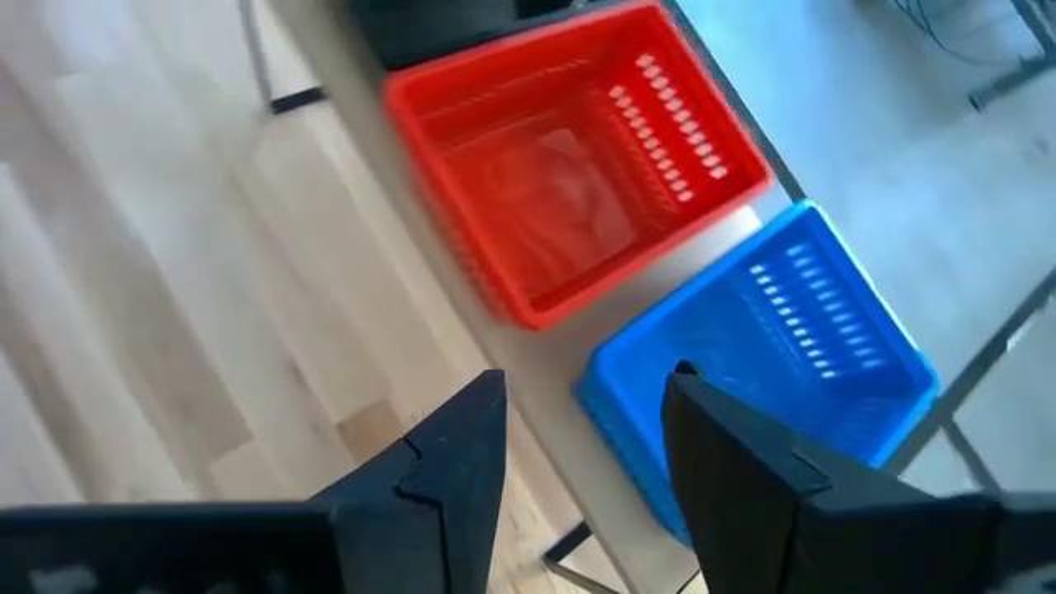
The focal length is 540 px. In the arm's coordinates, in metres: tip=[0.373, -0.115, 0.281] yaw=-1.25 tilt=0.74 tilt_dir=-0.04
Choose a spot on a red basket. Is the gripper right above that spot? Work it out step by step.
Red basket: at (584, 154)
Where the gripper would land: (425, 451)
Gap right in the picture ~ 0.060 m
Gap up in the picture ~ 0.156 m
Picture right, in the arm's axes = (cos(yaw), sin(yaw)) = (cos(-1.25), sin(-1.25)) = (0.315, -0.949)
Picture up, in the arm's axes = (-sin(yaw), cos(yaw)) = (0.949, 0.315)
Move = gap right * picture right + gap up * picture up = 0.060 * (0.315, -0.949) + 0.156 * (0.949, 0.315) = (0.167, -0.008) m
Goal = tip + move = (0.373, -0.115) + (0.167, -0.008) = (0.540, -0.123) m
Distance to move = sqrt(0.167**2 + (-0.008)**2) = 0.167 m
Lined up (within 0.02 m)? 0.167 >= 0.02, so no
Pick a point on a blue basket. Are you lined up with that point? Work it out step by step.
Blue basket: at (779, 320)
Where the gripper would land: (425, 451)
Gap right in the picture ~ 0.176 m
Gap up in the picture ~ 0.068 m
Picture right, in the arm's axes = (cos(yaw), sin(yaw)) = (cos(-1.25), sin(-1.25)) = (0.315, -0.949)
Picture up, in the arm's axes = (-sin(yaw), cos(yaw)) = (0.949, 0.315)
Move = gap right * picture right + gap up * picture up = 0.176 * (0.315, -0.949) + 0.068 * (0.949, 0.315) = (0.120, -0.146) m
Goal = tip + move = (0.373, -0.115) + (0.120, -0.146) = (0.493, -0.261) m
Distance to move = sqrt(0.120**2 + (-0.146)**2) = 0.189 m
Lined up (within 0.02 m)? 0.189 >= 0.02, so no
